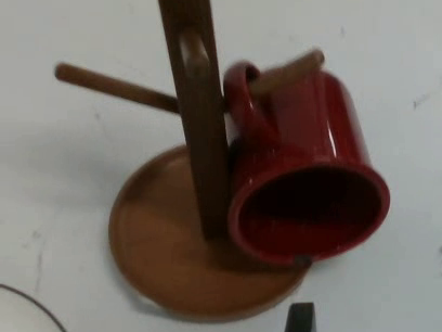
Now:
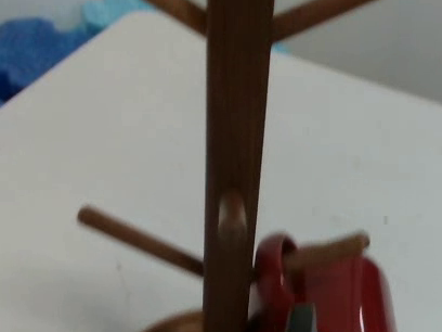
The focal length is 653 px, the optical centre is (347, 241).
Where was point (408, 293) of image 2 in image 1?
[374, 101]
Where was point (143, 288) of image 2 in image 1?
[126, 132]
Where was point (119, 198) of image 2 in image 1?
[81, 47]
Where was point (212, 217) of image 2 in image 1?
[176, 57]
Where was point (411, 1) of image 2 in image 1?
out of view
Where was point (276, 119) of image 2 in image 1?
out of view
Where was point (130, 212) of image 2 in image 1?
[95, 60]
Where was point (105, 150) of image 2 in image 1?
[55, 0]
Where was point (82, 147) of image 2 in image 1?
[32, 0]
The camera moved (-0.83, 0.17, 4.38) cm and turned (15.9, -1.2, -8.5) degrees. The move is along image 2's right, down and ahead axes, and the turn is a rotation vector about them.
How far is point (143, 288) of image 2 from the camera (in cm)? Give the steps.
In image 1: (126, 132)
Lens distortion: small
Corrected for the turn = (126, 132) rotated by (-15.9, 1.2, 8.5) degrees = (149, 284)
Shift in x = 149 - 143 = 6 px, too small to triangulate
Depth by eye: about 47.6 cm
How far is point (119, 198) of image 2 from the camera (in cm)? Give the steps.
In image 1: (81, 47)
Lens distortion: small
Corrected for the turn = (81, 47) rotated by (-15.9, 1.2, 8.5) degrees = (126, 200)
Shift in x = 126 - 119 = 7 px, too small to triangulate
Depth by eye: about 53.4 cm
